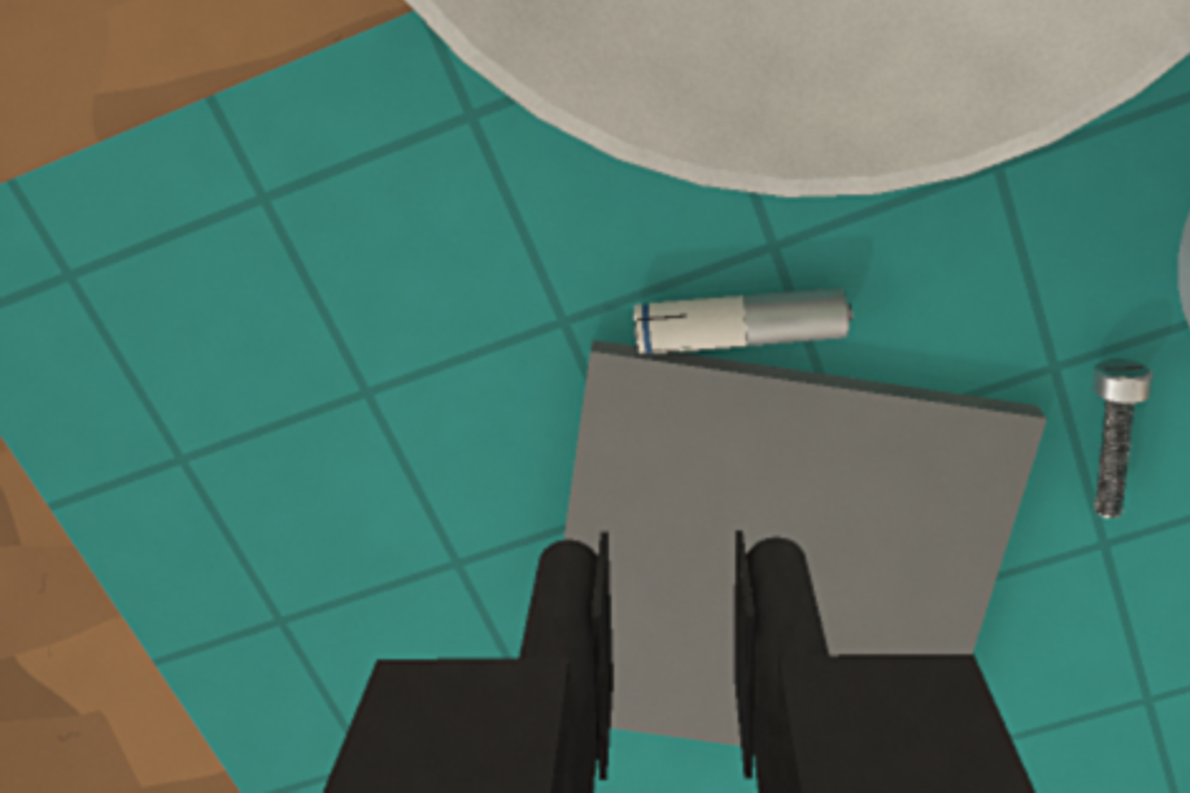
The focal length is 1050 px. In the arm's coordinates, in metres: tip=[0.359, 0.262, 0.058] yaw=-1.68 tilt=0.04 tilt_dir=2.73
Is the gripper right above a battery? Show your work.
Battery: pixel (741, 321)
Going straight down, the gripper lands at: (674, 318)
Error right in the image ≈ 0.013 m
Error up in the image ≈ -0.001 m
Image right, in the arm's axes = (cos(yaw), sin(yaw)) = (cos(-1.68), sin(-1.68)) = (-0.109, -0.994)
Image up, in the arm's axes = (-sin(yaw), cos(yaw)) = (0.994, -0.109)
Move = error right × image right + error up × image up = 0.013 × (-0.109, -0.994) + (-0.001) × (0.994, -0.109) = (-0.002, -0.013) m
New position = tip + move = (0.359, 0.262) + (-0.002, -0.013) = (0.357, 0.249) m
Length of the move = √((-0.002)² + (-0.013)²) = 0.013 m
Lined up (within 0.02 m)? 0.013 < 0.02, so yes
